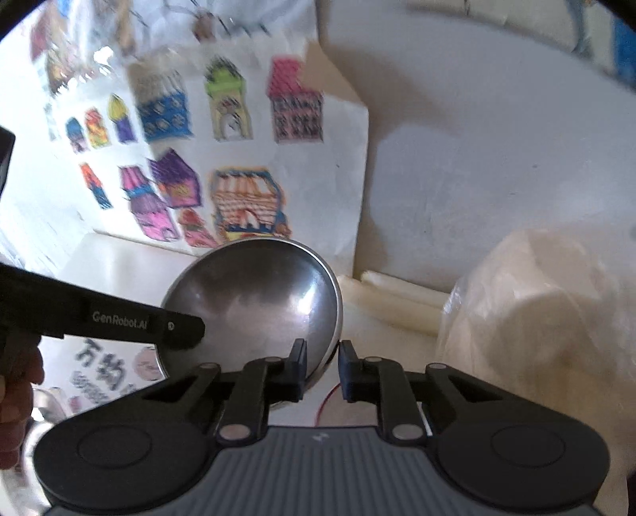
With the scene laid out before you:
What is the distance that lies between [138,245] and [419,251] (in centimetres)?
34.7

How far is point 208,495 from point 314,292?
142mm

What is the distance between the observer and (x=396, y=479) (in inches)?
1.64

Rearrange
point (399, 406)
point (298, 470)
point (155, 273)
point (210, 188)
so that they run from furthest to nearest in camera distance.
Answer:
point (155, 273) > point (210, 188) > point (399, 406) > point (298, 470)

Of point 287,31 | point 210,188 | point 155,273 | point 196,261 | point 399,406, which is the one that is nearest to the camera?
point 399,406

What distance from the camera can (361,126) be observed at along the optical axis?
16.6cm

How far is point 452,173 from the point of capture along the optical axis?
6.74 inches

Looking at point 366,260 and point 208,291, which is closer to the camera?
point 208,291

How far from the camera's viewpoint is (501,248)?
143 millimetres

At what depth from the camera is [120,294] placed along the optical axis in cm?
29.4

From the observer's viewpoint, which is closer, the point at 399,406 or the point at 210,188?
the point at 399,406

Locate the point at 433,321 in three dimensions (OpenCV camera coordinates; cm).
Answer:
(9.4, 3.9, 23.5)

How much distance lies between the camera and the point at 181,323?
157mm

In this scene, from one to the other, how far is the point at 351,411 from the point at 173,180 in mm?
256

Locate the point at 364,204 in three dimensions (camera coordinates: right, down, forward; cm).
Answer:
(3.1, -5.3, 21.3)

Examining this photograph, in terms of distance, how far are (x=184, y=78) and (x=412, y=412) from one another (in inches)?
9.38

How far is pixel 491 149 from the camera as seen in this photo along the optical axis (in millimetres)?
148

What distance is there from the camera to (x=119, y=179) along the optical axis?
0.270 metres

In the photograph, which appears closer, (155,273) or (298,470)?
(298,470)

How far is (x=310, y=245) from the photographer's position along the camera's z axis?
25.8 cm

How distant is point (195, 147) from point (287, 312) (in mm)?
157

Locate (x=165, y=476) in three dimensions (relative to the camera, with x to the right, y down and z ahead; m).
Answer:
(-0.028, 0.036, 0.038)

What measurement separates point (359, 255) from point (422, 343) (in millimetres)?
94
